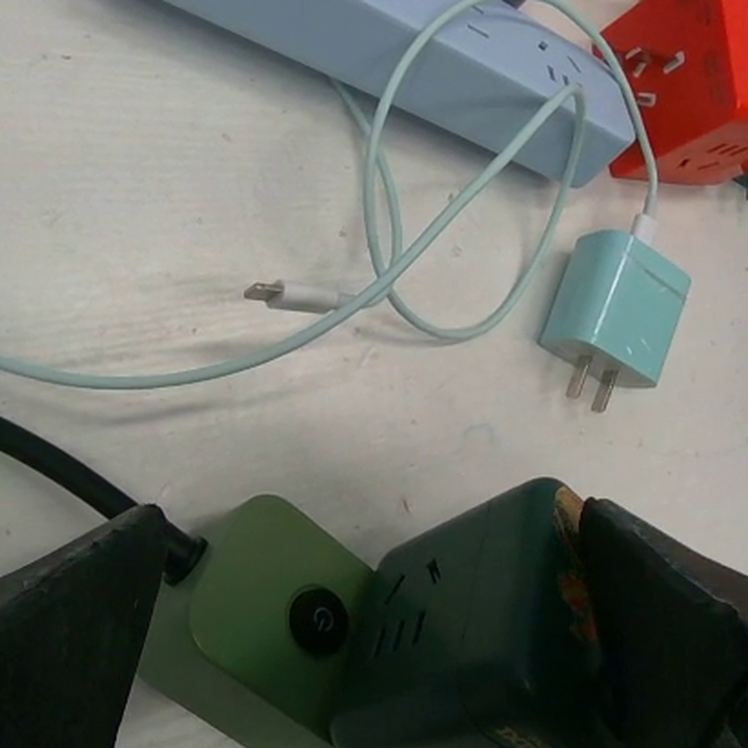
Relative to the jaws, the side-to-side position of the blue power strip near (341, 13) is 10 mm to the left.
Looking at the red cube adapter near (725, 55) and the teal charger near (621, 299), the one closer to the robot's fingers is the teal charger.
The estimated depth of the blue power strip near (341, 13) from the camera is 188 mm.
